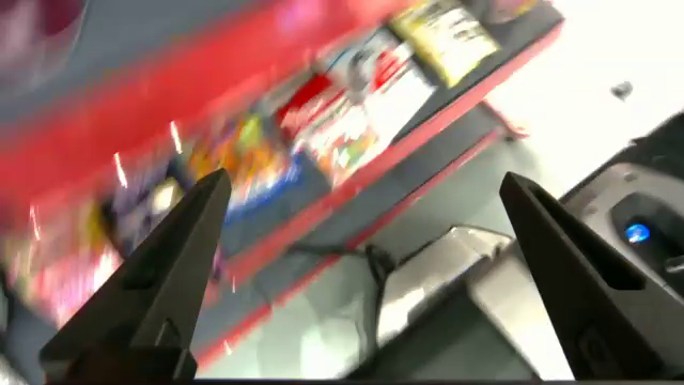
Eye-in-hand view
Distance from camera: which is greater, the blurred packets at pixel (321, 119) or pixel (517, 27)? Pixel (517, 27)
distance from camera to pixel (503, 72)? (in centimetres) 69.9 centimetres
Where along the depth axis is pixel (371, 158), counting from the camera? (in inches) 23.4 inches
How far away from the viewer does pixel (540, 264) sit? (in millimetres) 100 millimetres
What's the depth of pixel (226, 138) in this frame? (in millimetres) 551 millimetres
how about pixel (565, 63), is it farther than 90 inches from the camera No
